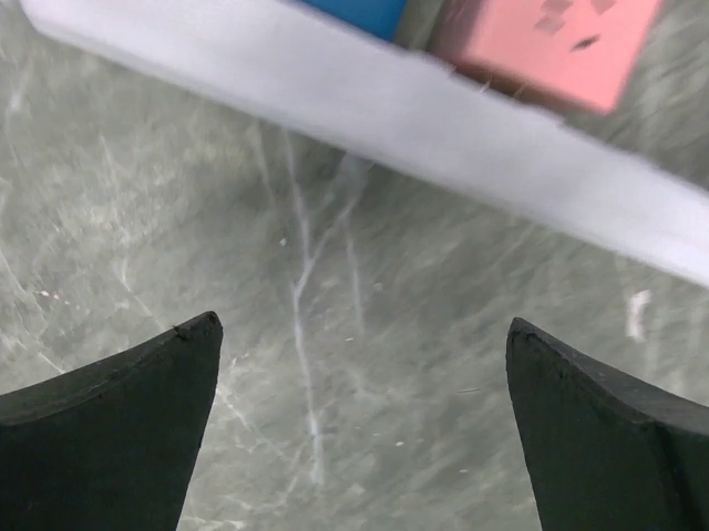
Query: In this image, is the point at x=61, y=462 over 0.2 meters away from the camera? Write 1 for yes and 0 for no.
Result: 0
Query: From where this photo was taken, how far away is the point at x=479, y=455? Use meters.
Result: Around 0.266 meters.
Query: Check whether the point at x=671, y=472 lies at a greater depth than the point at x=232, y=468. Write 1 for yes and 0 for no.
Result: 0
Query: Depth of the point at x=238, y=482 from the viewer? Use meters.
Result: The point at x=238, y=482 sits about 0.246 meters away.
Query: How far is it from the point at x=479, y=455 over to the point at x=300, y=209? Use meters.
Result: I get 0.171 meters.
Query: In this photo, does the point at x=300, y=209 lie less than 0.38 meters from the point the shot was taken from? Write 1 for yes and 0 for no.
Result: 1
